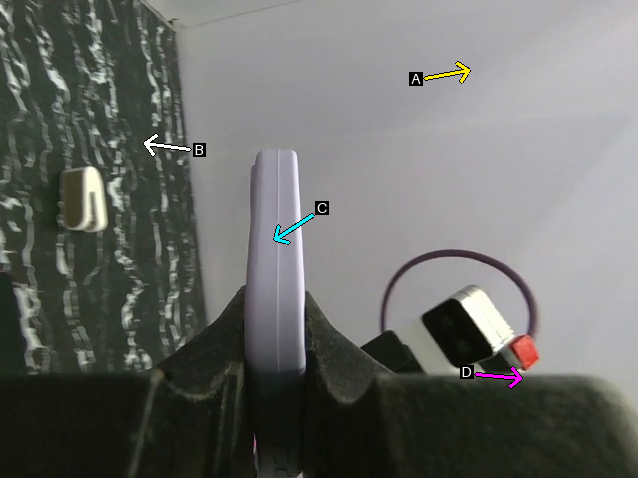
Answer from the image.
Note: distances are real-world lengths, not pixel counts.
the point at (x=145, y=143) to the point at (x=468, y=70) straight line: 51.3 centimeters
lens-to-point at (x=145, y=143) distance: 58.7 centimeters
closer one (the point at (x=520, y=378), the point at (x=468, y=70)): the point at (x=520, y=378)
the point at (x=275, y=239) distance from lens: 10.1 centimeters
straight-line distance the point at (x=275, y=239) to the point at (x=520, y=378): 7.2 centimeters
